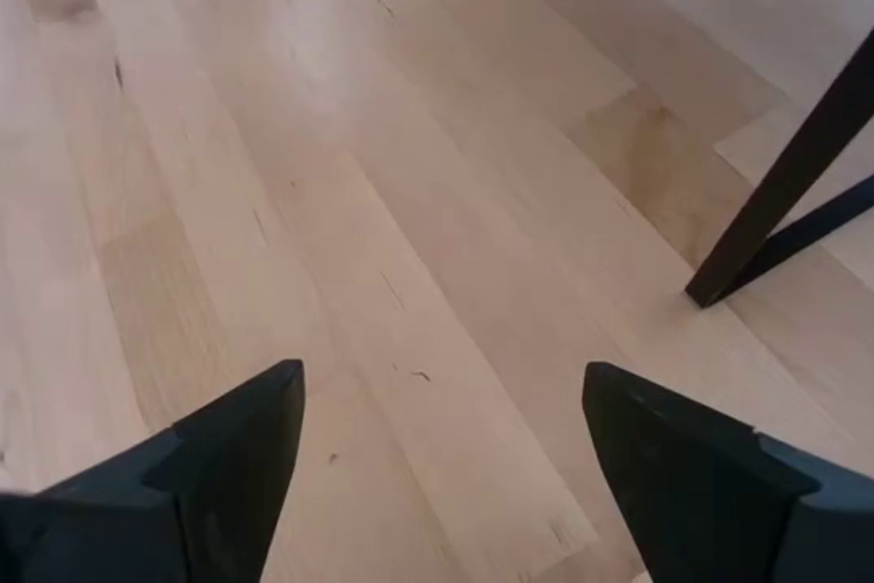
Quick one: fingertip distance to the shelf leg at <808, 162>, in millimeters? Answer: approx 105 mm
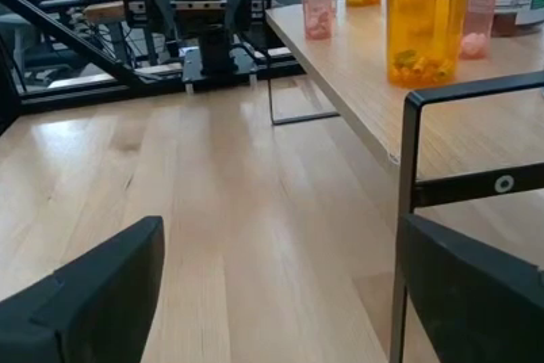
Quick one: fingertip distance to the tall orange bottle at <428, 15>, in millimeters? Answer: approx 168 mm
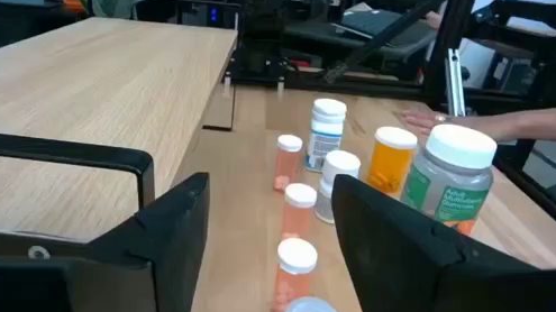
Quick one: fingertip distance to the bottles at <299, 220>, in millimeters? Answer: approx 217 mm
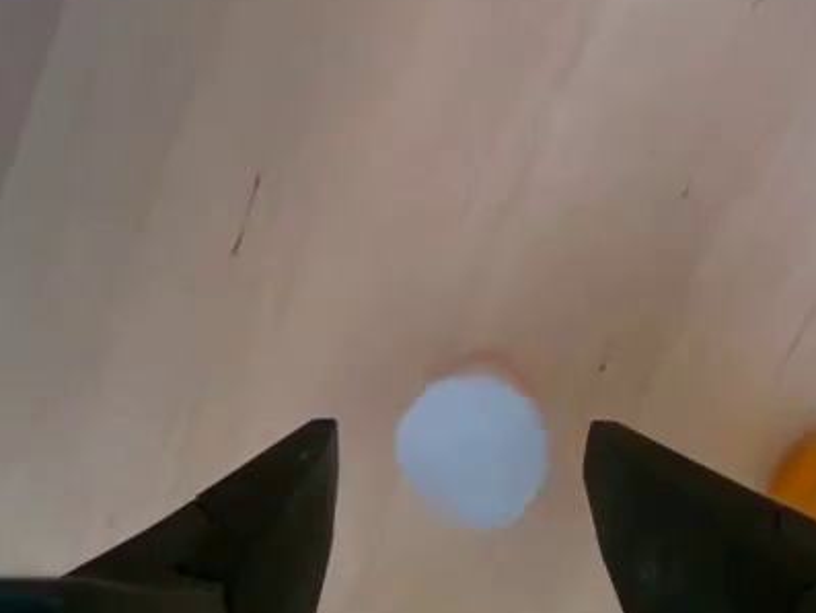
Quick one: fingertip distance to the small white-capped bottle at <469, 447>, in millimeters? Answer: approx 8 mm
